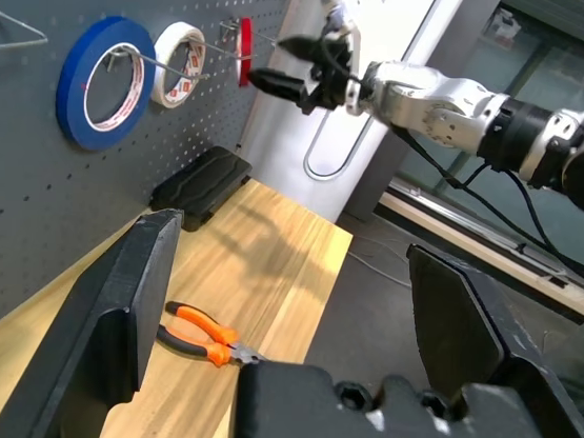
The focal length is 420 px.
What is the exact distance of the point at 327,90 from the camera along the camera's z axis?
0.447 meters

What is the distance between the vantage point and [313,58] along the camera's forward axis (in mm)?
439

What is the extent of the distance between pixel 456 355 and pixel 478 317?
1.1 cm

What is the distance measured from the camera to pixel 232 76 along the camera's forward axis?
24.64 inches

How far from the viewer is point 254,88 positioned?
73.9 centimetres

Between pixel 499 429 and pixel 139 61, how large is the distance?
38.9 cm

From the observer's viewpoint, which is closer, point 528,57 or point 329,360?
point 329,360

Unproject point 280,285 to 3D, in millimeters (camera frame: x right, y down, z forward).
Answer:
(-16, 87, 545)

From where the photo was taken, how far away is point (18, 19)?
0.257 metres

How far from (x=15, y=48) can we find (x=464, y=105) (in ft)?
1.169

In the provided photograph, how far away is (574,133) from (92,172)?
1.409ft

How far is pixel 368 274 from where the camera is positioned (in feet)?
5.127

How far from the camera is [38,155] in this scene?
1.043 feet

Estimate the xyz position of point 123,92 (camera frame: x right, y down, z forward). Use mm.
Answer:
(-157, -118, 382)

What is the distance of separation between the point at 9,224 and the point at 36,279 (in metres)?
0.092

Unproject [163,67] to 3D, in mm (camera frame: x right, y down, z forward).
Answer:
(-124, -146, 398)

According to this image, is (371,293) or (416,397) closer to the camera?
(416,397)

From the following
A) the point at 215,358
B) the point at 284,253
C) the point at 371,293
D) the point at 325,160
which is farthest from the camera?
the point at 371,293

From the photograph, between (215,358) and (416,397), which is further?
(215,358)

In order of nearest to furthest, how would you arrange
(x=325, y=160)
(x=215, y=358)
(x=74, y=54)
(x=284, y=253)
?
(x=74, y=54) → (x=215, y=358) → (x=284, y=253) → (x=325, y=160)

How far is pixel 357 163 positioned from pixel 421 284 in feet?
3.200

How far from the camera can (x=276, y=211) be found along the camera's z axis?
67.9cm

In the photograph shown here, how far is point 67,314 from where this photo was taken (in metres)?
0.072
